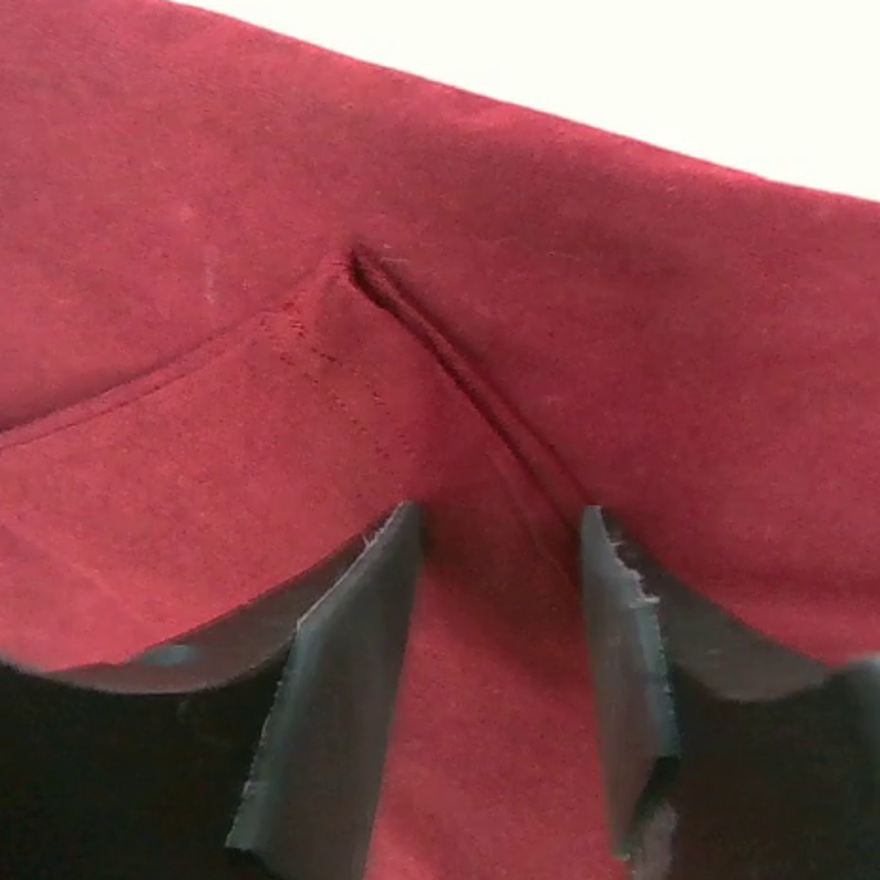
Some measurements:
What's the spacing between the jaw tips and the maroon cloth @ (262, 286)? Measure in mm. Just the number. 67
